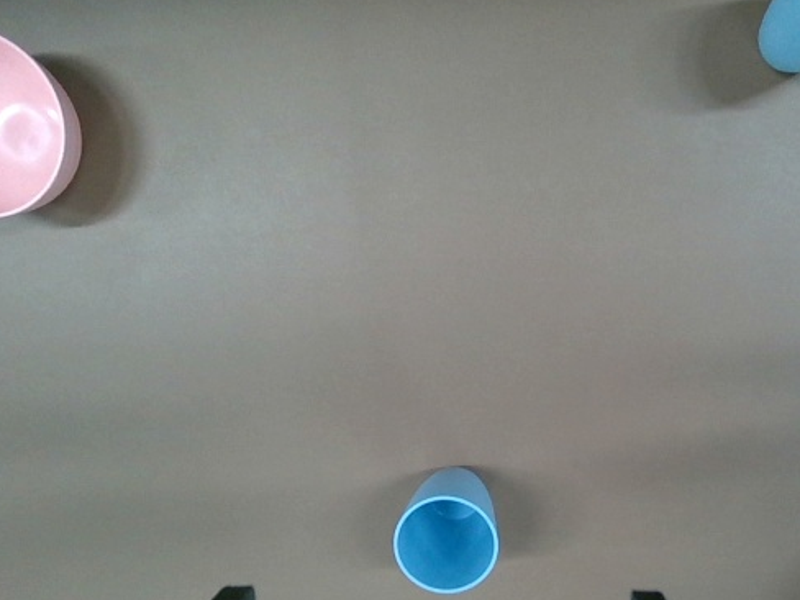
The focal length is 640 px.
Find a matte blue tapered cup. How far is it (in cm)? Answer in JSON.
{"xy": [445, 543], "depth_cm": 53.5}
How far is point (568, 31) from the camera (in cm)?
49.7
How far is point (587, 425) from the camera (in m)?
0.559
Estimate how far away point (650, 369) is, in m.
0.548
